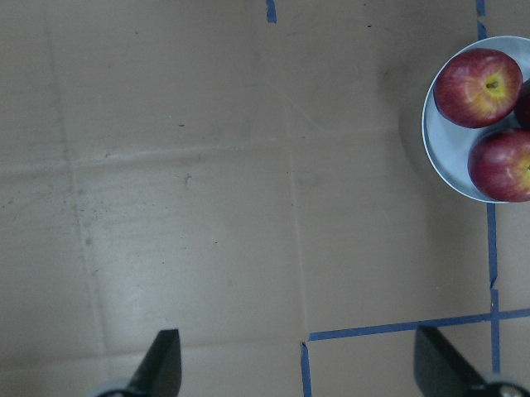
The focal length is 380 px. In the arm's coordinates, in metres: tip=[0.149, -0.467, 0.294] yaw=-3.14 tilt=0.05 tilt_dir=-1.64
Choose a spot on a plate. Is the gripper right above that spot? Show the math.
Plate: at (448, 141)
Where the gripper would land: (277, 236)
Offset right in the image ≈ 0.197 m
Offset up in the image ≈ 0.109 m
Image right, in the arm's axes = (cos(yaw), sin(yaw)) = (cos(-3.14), sin(-3.14)) = (-1.000, -0.002)
Image up, in the arm's axes = (-sin(yaw), cos(yaw)) = (0.002, -1.000)
Move = offset right × image right + offset up × image up = 0.197 × (-1.000, -0.002) + 0.109 × (0.002, -1.000) = (-0.197, -0.109) m
New position = tip + move = (0.149, -0.467) + (-0.197, -0.109) = (-0.048, -0.576) m
Distance to move = √((-0.197)² + (-0.109)²) = 0.225 m
Lined up (within 0.02 m)? 0.225 ≥ 0.02, so no
